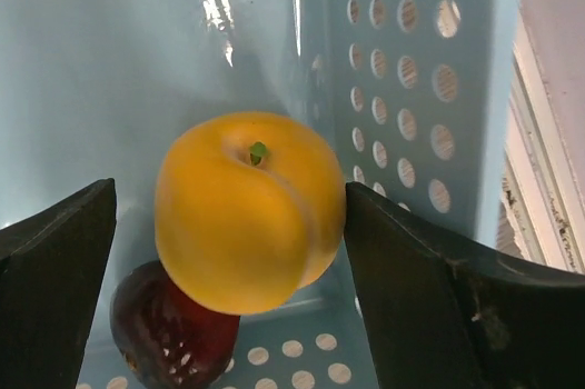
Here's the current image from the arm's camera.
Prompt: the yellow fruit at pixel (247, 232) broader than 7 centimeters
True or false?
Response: False.

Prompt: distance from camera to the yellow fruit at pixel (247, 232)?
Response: 11.4 centimeters.

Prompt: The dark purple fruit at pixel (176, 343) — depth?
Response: 14.7 centimeters.

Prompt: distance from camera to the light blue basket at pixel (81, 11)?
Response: 14.8 centimeters.

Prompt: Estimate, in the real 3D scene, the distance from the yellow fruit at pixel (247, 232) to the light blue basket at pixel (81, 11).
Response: 9.4 centimeters.

